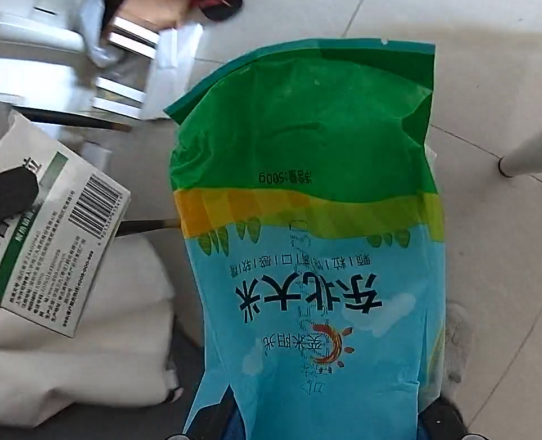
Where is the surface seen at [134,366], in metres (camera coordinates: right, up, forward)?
(-0.263, -0.255, 0.574)

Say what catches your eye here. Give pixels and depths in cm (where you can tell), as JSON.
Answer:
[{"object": "box", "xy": [45, 242]}, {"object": "rice bag", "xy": [310, 242], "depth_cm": 9.5}, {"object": "white cushion", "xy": [45, 355], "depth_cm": 45.6}]

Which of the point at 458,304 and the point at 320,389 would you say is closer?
the point at 320,389

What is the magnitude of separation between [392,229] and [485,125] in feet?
2.02

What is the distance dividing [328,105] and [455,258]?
0.58 meters

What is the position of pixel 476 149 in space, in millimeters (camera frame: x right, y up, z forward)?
(369, 147, 562)

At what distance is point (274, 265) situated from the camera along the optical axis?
9.7 centimetres

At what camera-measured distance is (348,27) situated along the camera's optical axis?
66.0 centimetres

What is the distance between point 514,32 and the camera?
0.52 metres

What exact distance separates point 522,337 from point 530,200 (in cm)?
26.7

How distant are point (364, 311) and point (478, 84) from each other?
663 millimetres

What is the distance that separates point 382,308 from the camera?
90 mm

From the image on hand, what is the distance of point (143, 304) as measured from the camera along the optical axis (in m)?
0.65

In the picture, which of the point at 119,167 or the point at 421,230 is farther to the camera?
the point at 119,167

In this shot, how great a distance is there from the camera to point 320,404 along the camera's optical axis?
89mm

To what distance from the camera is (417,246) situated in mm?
89

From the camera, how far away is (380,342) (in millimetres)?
89

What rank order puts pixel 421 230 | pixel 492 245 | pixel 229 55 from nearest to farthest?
pixel 421 230
pixel 492 245
pixel 229 55
